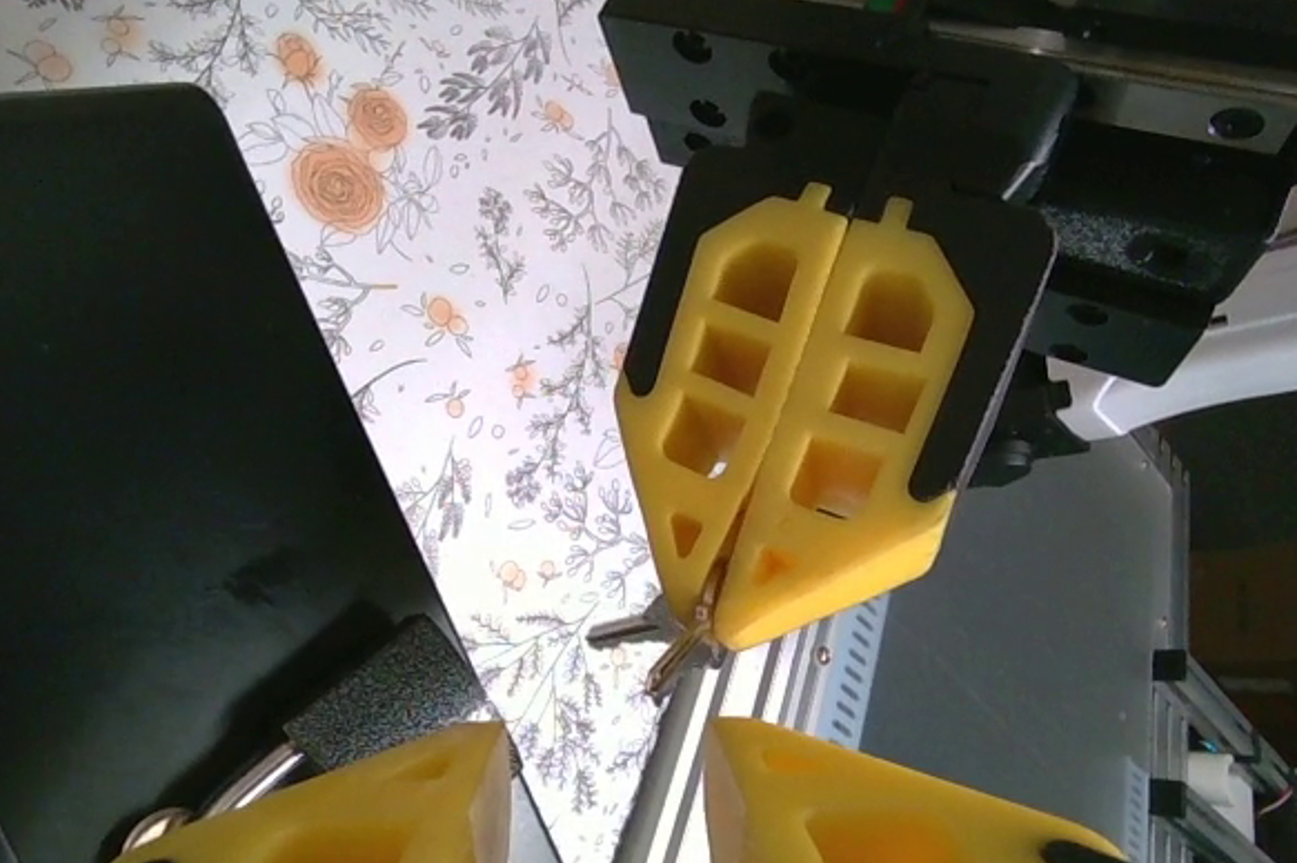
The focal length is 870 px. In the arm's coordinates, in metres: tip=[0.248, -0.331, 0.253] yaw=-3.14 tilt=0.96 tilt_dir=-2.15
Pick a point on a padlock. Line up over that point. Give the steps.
Padlock: at (381, 688)
Spot straight below the gripper: (142, 730)
Error right in the image ~ -0.005 m, after correcting for the viewing angle (in raw pixels, the point is right of the landing spot)
Error up in the image ~ 0.009 m
Image right, in the arm's axes = (cos(yaw), sin(yaw)) = (cos(-3.14), sin(-3.14)) = (-1.000, -0.002)
Image up, in the arm's axes = (-sin(yaw), cos(yaw)) = (0.002, -1.000)
Move = error right * image right + error up * image up = -0.005 * (-1.000, -0.002) + 0.009 * (0.002, -1.000) = (0.005, -0.009) m
Goal = tip + move = (0.248, -0.331) + (0.005, -0.009) = (0.253, -0.340) m
Length of the move = sqrt(0.005**2 + (-0.009)**2) = 0.010 m
Lined up to begin with (within 0.02 m)? 0.010 < 0.02, so yes
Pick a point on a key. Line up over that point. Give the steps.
Key: at (686, 643)
Spot straight below the gripper: (142, 730)
Error right in the image ~ 0.026 m
Error up in the image ~ 0.014 m
Image right, in the arm's axes = (cos(yaw), sin(yaw)) = (cos(-3.14), sin(-3.14)) = (-1.000, -0.002)
Image up, in the arm's axes = (-sin(yaw), cos(yaw)) = (0.002, -1.000)
Move = error right * image right + error up * image up = 0.026 * (-1.000, -0.002) + 0.014 * (0.002, -1.000) = (-0.026, -0.014) m
Goal = tip + move = (0.248, -0.331) + (-0.026, -0.014) = (0.222, -0.345) m
Length of the move = sqrt((-0.026)**2 + (-0.014)**2) = 0.030 m
Lined up to begin with (within 0.02 m)? 0.030 >= 0.02, so no
